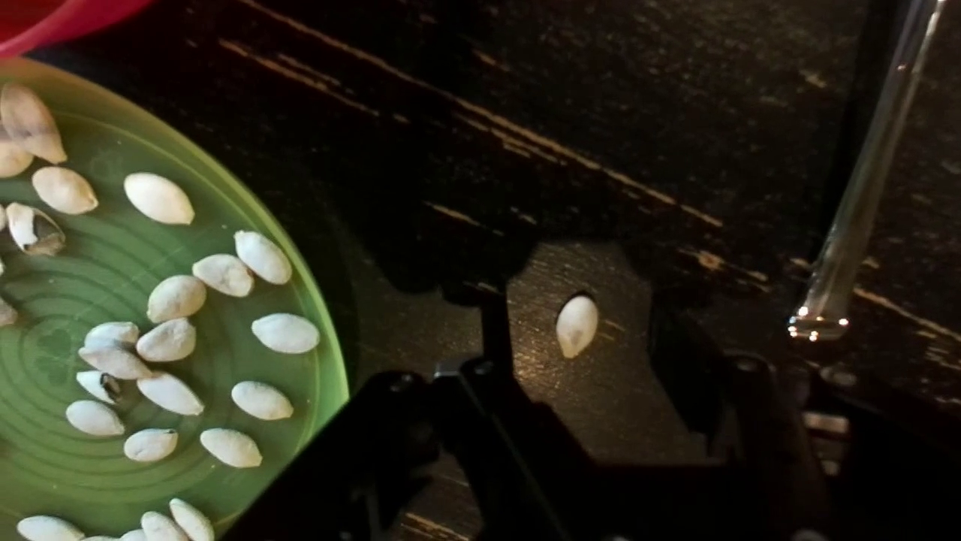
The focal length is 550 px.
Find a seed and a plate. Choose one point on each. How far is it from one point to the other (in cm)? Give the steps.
Seed: at (578, 324), depth ≈ 17.2 cm
Plate: at (217, 352), depth ≈ 17.4 cm
Gap across the image ≈ 11.4 cm
Depth gap = 17.4 - 17.2 = 0.2 cm
Straight-line distance = √(gap across the image² + depth gap²) = √(11.4² + 0.2²) = 11.4 cm
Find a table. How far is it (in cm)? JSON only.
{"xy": [564, 97], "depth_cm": 15.0}
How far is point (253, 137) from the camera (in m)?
0.156
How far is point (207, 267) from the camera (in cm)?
16.3
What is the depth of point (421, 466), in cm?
12.0
